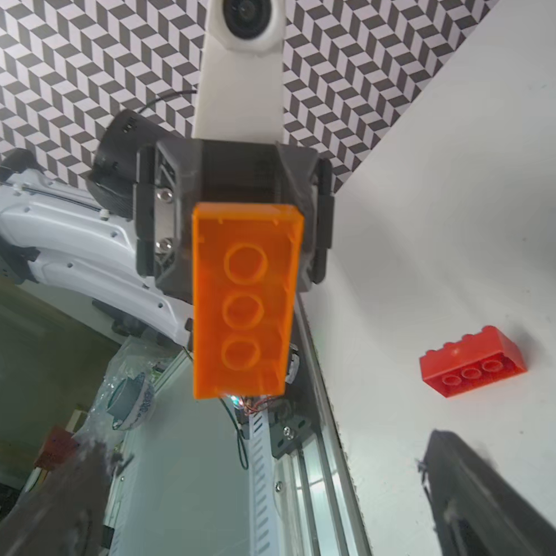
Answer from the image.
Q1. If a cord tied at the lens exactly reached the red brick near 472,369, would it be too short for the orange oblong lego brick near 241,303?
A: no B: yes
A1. A

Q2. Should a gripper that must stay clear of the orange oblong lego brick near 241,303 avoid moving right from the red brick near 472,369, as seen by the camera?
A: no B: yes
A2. A

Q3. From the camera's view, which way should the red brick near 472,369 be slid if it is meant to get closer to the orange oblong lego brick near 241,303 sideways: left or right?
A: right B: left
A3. B

